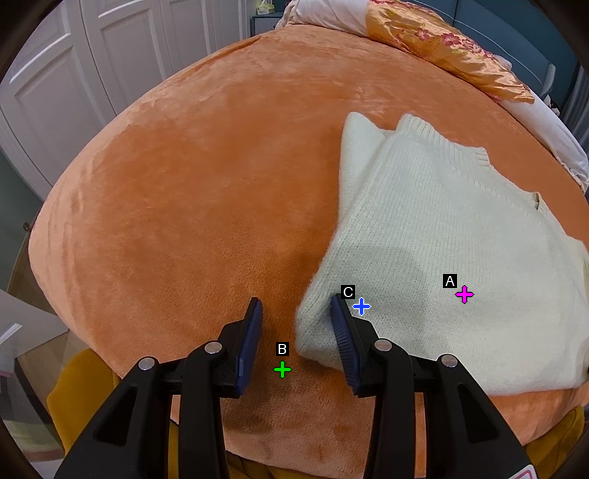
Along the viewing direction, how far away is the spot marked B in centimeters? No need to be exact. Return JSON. {"estimate_cm": 11}
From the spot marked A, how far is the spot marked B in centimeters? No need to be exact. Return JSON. {"estimate_cm": 12}
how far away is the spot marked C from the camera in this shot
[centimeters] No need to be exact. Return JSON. {"estimate_cm": 11}
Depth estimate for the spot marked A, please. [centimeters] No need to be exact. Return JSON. {"estimate_cm": 11}
